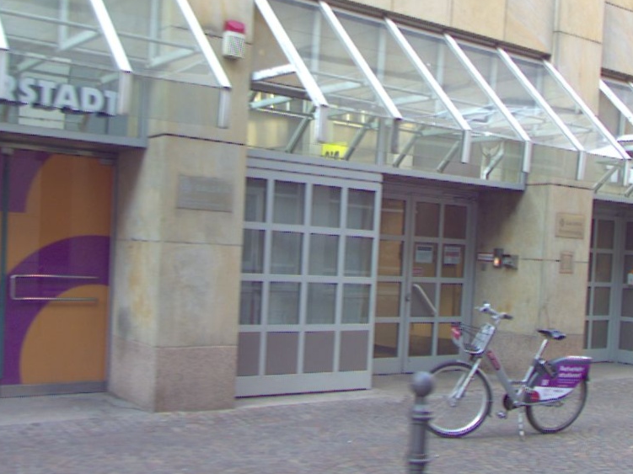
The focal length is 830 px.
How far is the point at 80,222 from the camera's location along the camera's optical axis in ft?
25.7

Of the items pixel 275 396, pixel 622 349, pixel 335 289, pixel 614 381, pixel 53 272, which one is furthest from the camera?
pixel 622 349

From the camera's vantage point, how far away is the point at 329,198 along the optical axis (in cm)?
894

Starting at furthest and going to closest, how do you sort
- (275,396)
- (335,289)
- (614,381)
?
(614,381)
(335,289)
(275,396)

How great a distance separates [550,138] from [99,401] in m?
6.22

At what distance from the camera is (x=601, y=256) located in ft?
43.6

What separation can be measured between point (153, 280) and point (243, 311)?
139cm

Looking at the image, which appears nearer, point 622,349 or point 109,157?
point 109,157

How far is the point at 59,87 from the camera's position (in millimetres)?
6835

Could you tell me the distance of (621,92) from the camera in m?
11.7

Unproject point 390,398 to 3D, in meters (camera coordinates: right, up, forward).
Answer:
(0.75, -1.59, 8.52)

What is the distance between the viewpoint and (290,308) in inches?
342

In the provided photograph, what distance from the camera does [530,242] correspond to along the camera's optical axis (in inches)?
414

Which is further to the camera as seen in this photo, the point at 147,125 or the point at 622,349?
the point at 622,349

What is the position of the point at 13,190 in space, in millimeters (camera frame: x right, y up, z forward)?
(-2766, 408, 7391)

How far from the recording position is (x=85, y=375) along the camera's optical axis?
7907 millimetres

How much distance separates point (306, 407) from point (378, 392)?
3.51 feet

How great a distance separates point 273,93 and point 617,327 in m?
7.29

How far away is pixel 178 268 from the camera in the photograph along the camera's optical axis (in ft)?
23.9

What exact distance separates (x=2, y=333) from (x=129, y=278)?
125 centimetres

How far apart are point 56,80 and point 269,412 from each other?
11.1 ft

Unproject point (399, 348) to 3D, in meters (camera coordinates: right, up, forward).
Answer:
(1.02, -1.36, 10.50)

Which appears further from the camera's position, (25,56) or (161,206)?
(161,206)
